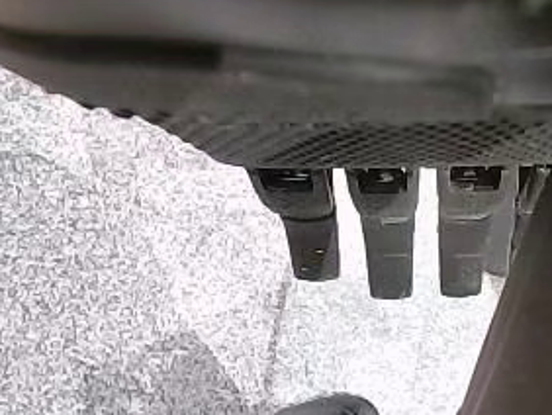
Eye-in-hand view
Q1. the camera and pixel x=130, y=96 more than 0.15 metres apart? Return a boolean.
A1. false

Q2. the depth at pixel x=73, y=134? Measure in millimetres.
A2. roughly 643 millimetres

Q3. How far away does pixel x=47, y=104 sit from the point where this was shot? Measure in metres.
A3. roughly 0.653 metres

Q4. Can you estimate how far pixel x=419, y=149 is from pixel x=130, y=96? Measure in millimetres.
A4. roughly 41 millimetres

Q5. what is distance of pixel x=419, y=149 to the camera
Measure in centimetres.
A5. roughly 9.0 centimetres

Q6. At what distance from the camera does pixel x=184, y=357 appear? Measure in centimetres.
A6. roughly 56.9 centimetres

